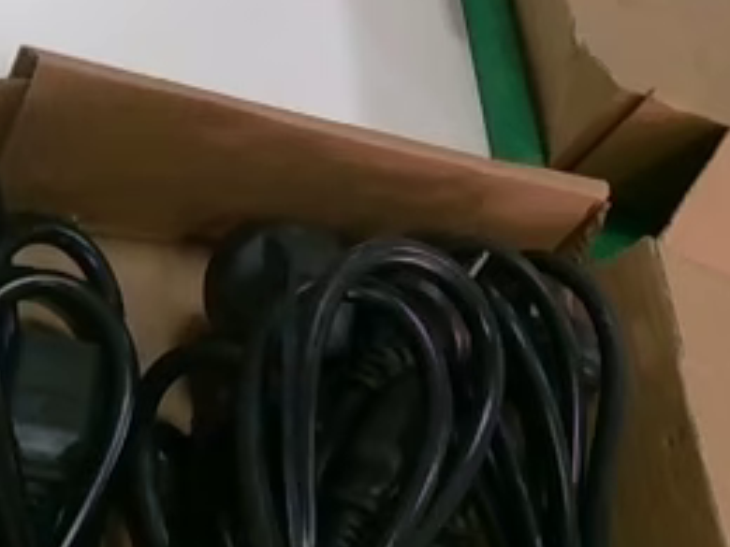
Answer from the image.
Estimate the real-world distance between the surface at (495, 511) and the surface at (23, 214). Give it in centimetres.
Approximately 13.6 centimeters.
i need the depth for the surface at (526, 279)
Give it in centimetres.
I'd estimate 29.1 centimeters.
Depth estimate for the surface at (481, 517), please. Give it in centimetres.
Depth: 26.8 centimeters.
how far away is the surface at (63, 503) from the camera in this shot
Give it in centimetres.
Roughly 23.8 centimeters.
which is nearer, the surface at (242, 293) or the surface at (461, 23)
The nearer one is the surface at (242, 293).
Depth to the surface at (495, 511), please. Give it in centimetres.
26.7 centimeters, roughly.
Give the depth of the surface at (23, 214) relative to the camera. Give it in centimetres.
27.1 centimeters, roughly.
How long would a straight line from the surface at (242, 293) to the surface at (63, 503) be, in centimetres?
Estimated: 6.6 centimeters.
